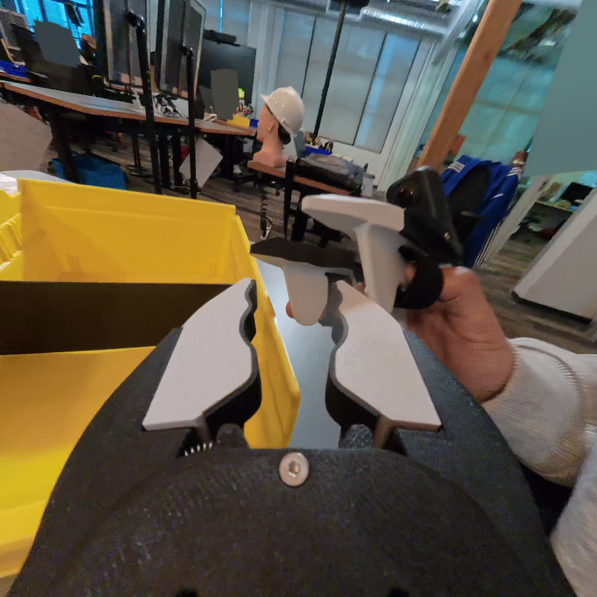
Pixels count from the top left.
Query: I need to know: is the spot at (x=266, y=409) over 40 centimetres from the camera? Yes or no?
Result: no
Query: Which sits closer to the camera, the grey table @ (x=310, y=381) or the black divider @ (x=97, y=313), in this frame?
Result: black divider
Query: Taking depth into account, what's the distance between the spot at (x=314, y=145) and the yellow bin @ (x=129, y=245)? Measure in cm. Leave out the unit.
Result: 229.4
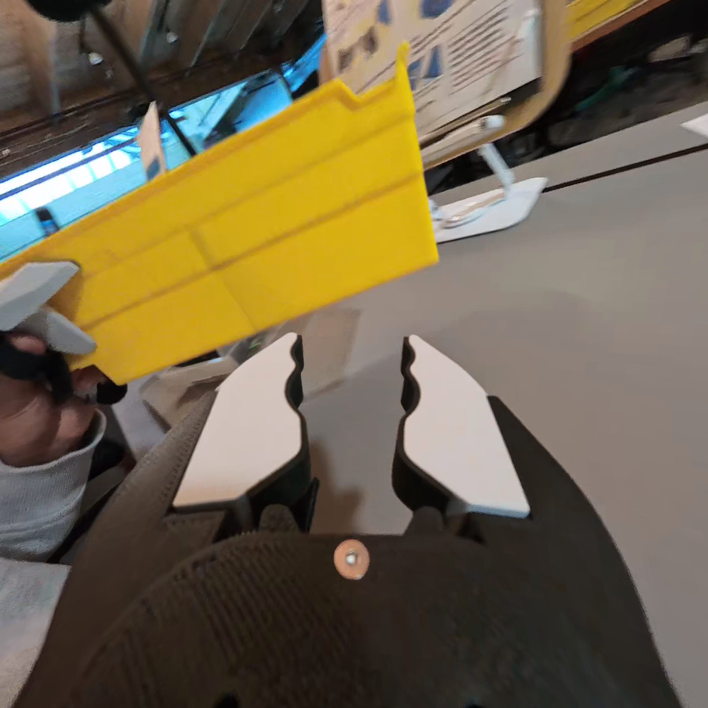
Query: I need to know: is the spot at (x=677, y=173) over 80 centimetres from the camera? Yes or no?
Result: no
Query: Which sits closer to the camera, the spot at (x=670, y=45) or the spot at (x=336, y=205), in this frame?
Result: spot at (x=336, y=205)
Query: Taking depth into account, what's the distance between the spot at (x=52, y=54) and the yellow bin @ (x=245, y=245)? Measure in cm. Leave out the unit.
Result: 575.0
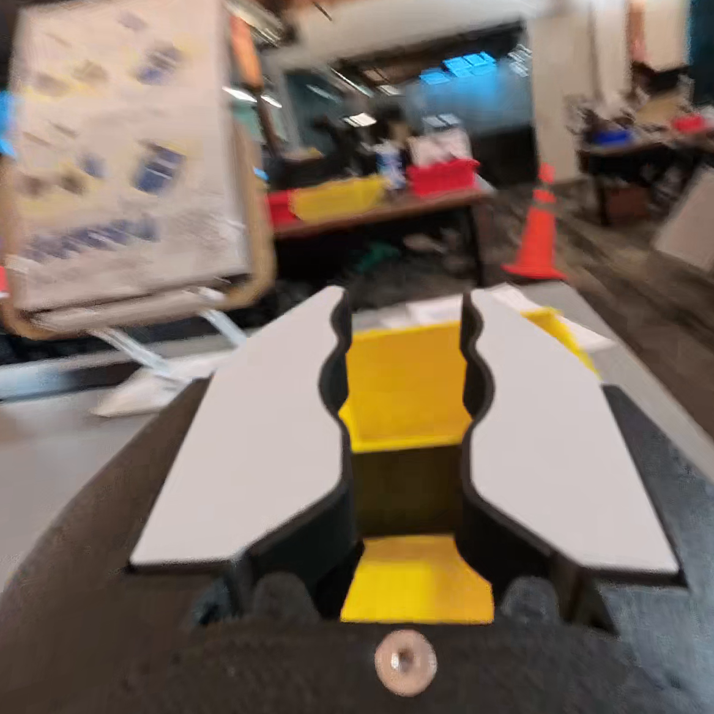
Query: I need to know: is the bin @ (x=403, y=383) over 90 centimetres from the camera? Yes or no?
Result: no
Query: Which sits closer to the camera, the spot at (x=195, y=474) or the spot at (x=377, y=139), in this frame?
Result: spot at (x=195, y=474)
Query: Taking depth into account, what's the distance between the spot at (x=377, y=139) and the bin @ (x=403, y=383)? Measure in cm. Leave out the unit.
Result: 366.3
